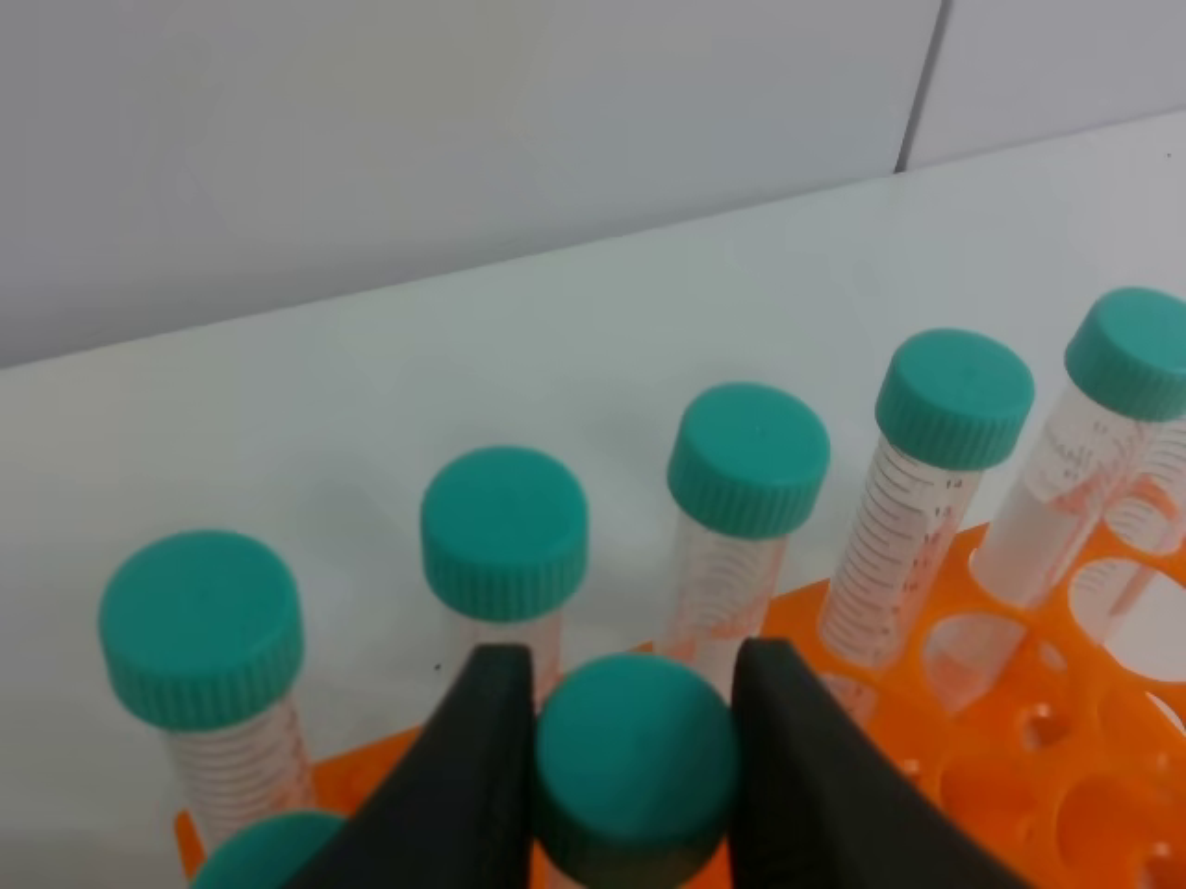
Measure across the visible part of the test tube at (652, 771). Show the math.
True span ~ 1.8 cm
Endpoints: (536, 771), (736, 771)
Apparent span = 736 - 536 = 200 px
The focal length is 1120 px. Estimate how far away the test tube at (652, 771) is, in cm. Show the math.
Distance = focal length * true span / apparent span = 1120 * 1.8 / 200 = 10.1 cm
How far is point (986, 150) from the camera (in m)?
0.508
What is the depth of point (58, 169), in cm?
32.6
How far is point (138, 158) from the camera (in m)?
0.334
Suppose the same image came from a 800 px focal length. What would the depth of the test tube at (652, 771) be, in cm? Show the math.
Distance = focal length * true span / apparent span = 800 * 1.8 / 200 = 7.2 cm
